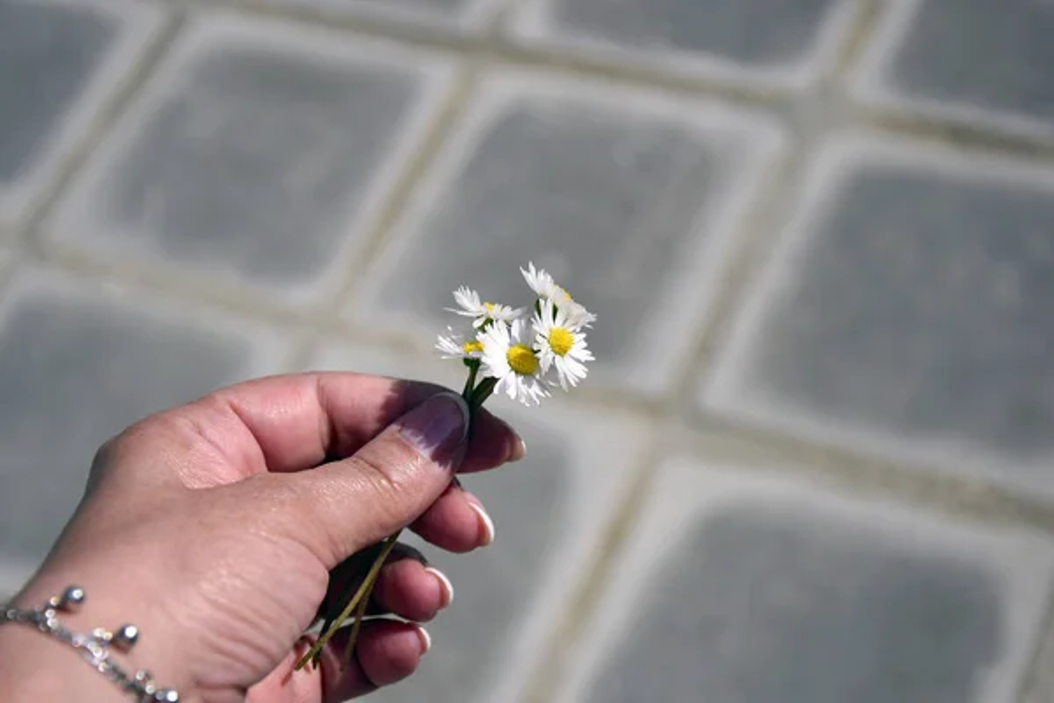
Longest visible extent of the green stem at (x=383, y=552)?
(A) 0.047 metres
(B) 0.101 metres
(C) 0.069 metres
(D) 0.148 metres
C
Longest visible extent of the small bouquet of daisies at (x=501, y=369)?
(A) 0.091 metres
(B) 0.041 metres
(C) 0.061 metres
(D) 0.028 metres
A
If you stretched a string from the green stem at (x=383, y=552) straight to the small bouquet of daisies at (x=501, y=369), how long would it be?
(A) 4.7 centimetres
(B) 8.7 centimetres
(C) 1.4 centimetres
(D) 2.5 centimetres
A
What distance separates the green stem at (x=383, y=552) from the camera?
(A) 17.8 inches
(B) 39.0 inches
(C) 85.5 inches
A
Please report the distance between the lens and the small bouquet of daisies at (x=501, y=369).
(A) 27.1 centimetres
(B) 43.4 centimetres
B
